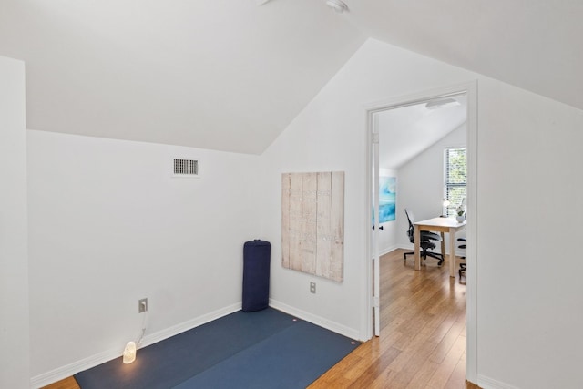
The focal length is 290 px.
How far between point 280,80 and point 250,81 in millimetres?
295

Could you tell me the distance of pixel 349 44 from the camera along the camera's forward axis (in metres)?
2.57

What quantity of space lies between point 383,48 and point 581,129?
5.03 ft

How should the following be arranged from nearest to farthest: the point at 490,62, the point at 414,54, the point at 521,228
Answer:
the point at 490,62, the point at 521,228, the point at 414,54

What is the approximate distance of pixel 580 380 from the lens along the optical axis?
1.75 meters

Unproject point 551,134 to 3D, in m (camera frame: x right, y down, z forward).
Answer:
(1.62, -0.38, 1.81)

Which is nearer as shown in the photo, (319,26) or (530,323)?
(530,323)

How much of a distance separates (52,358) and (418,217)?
249 inches

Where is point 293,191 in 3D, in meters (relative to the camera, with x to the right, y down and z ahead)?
(0.03, -0.03, 3.25)

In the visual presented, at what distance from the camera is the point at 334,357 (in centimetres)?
243

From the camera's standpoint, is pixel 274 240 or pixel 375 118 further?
pixel 274 240

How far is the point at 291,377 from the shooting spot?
7.12ft

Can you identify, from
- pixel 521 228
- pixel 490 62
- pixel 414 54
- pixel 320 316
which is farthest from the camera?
pixel 320 316

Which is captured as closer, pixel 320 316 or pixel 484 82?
pixel 484 82

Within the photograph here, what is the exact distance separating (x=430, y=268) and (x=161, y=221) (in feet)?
14.8

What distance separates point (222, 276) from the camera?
3250 mm

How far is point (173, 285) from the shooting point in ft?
9.25

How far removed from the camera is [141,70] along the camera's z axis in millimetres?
1990

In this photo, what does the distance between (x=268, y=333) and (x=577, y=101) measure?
286cm

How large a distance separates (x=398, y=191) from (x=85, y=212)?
6.00 metres

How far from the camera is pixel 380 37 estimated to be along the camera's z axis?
8.04 feet

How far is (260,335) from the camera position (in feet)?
9.17

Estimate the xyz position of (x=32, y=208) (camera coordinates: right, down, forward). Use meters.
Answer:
(-1.81, 0.10, 2.03)
